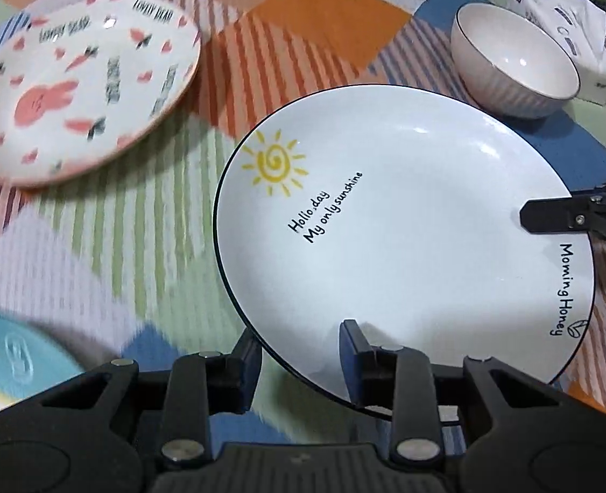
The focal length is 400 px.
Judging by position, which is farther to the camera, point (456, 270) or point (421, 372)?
point (456, 270)

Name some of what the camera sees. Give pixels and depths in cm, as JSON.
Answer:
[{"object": "pink rabbit plate", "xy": [77, 85], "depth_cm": 25.5}, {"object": "white ribbed bowl", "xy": [516, 60], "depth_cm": 29.8}, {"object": "large white sun plate", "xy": [400, 240], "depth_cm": 19.2}]

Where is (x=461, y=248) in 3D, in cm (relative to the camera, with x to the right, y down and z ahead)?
(8.1, 0.1, 19.5)

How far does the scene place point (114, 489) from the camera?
0.153 feet

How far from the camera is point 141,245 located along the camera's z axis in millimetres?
219

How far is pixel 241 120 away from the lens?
263 millimetres

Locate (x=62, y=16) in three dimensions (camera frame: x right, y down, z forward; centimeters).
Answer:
(-20.9, -20.0, 26.0)

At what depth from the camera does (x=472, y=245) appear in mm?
196

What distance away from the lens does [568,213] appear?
17.0 centimetres

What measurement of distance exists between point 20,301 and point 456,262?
0.246 metres

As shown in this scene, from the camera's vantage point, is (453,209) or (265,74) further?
(265,74)

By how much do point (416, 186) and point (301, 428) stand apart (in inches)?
5.43

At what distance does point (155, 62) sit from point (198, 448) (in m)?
0.286

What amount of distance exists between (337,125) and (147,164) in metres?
0.125

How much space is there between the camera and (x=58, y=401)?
70 millimetres

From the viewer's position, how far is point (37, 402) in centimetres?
6.5

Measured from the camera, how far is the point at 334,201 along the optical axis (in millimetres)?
192

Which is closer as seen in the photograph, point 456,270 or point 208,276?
point 456,270
